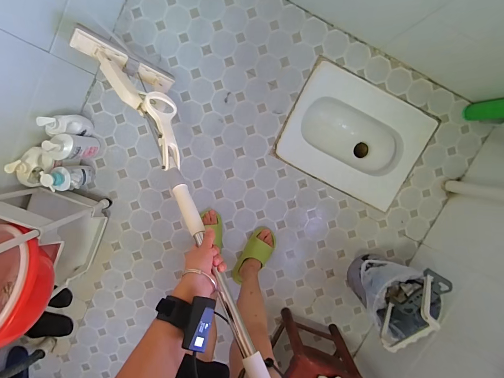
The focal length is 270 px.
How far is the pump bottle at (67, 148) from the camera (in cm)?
95.2
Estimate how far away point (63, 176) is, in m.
0.93
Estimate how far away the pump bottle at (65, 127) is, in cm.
94.8
